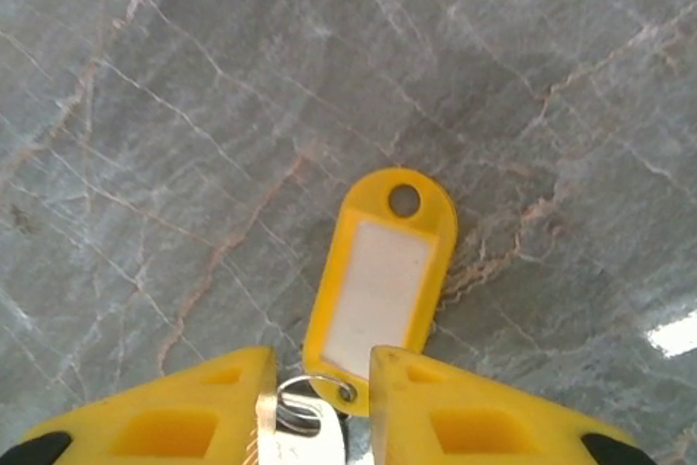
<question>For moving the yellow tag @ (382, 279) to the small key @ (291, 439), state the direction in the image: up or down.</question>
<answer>down</answer>
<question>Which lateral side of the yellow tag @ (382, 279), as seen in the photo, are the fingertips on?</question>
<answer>left</answer>
